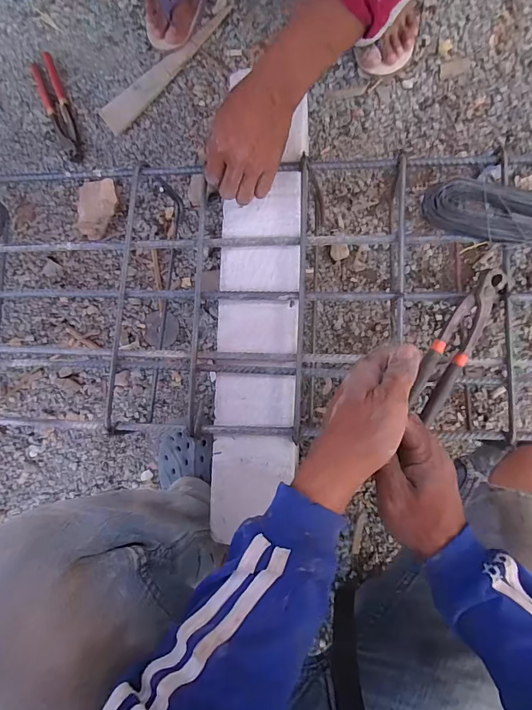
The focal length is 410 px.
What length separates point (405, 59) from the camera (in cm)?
67.8

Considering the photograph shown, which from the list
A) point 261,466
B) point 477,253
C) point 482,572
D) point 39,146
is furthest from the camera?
point 39,146

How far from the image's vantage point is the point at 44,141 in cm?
77.6

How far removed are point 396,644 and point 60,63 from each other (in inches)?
41.97

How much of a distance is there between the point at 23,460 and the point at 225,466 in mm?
456

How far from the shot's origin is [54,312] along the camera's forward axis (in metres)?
0.75

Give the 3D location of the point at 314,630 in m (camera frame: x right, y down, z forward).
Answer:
(0.034, 0.195, 0.288)

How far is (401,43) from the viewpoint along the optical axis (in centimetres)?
67.3

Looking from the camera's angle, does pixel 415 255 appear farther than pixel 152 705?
Yes

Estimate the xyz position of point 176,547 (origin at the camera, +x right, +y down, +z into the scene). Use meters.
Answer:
(-0.089, 0.190, 0.403)

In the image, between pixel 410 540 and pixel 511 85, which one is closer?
pixel 410 540

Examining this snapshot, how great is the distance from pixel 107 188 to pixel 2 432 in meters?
0.48

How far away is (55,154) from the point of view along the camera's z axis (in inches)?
30.21

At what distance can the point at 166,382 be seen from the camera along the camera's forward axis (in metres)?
0.72

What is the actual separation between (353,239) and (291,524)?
1.115 feet

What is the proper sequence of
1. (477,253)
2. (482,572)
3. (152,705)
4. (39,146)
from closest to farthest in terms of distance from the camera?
(152,705) < (482,572) < (477,253) < (39,146)

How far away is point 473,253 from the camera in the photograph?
677 millimetres

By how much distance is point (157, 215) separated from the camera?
73.5cm

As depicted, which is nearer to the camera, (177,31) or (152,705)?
(152,705)

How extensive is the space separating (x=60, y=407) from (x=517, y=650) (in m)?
0.71

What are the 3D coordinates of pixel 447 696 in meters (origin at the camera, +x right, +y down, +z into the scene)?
(0.164, 0.308, 0.367)

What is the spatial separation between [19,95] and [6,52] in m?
0.09

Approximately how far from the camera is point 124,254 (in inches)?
29.02
